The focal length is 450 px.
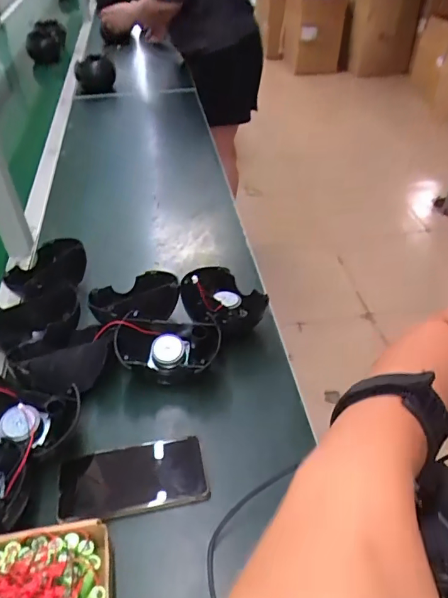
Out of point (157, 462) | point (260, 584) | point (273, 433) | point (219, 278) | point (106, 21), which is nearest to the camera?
point (260, 584)

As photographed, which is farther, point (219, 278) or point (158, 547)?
point (219, 278)

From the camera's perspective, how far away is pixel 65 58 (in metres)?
1.640

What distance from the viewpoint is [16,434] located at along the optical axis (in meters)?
0.523

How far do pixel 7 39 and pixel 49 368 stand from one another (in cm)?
226.4

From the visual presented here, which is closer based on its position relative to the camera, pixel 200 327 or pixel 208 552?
pixel 208 552

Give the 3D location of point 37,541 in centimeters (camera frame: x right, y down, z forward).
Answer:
(-17.5, 22.8, 42.7)

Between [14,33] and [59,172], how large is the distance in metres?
1.253

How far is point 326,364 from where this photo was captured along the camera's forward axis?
1761 mm

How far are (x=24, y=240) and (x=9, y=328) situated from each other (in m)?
0.216

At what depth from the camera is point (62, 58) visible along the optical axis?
1.650 m

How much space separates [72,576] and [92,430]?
0.178m

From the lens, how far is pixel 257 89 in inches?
76.23

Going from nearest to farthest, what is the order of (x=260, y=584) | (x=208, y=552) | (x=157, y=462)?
(x=260, y=584) → (x=208, y=552) → (x=157, y=462)

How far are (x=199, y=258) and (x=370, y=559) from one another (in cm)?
74.9

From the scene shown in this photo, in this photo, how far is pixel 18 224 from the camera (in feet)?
2.586

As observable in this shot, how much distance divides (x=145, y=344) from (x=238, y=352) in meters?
0.131

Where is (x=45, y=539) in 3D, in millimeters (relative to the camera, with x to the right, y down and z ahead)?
(-168, 226, 428)

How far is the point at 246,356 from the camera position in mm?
645

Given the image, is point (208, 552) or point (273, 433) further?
point (273, 433)

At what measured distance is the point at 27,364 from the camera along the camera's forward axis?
54.9 centimetres

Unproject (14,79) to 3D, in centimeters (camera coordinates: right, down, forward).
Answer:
(-110.6, -115.5, 239.5)

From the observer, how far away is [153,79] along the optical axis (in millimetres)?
2041
